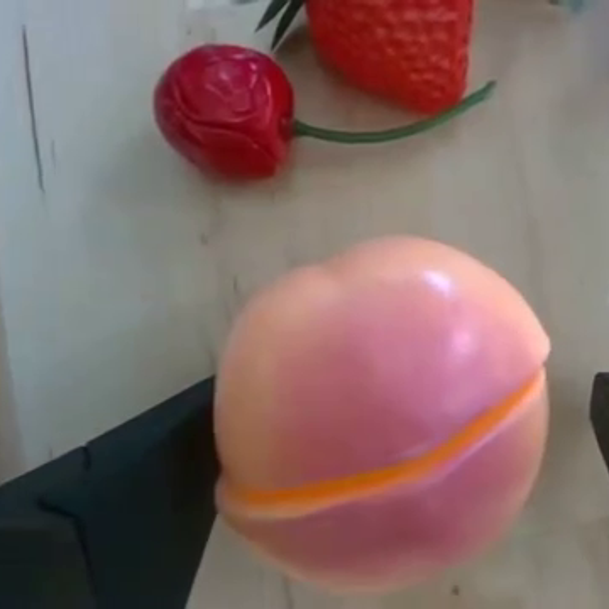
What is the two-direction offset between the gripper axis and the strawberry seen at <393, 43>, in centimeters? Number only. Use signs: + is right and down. (-0.8, -6.5)
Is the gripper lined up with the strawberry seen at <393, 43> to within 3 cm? no
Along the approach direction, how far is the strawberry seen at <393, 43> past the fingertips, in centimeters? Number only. 1.3
